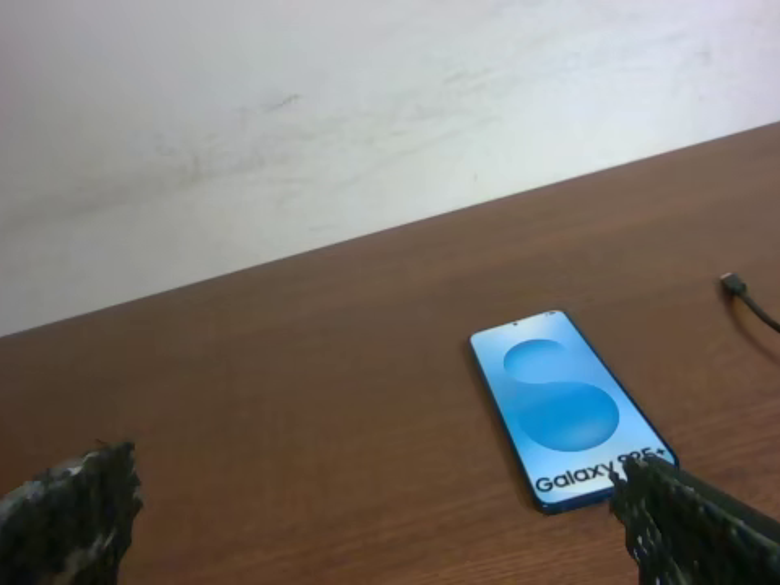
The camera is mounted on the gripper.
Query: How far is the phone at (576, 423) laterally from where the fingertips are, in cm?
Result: Right by 10.9cm
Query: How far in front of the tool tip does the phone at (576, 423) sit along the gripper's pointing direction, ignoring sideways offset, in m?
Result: 0.170m
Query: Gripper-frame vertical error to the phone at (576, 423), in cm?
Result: Down by 12.9cm
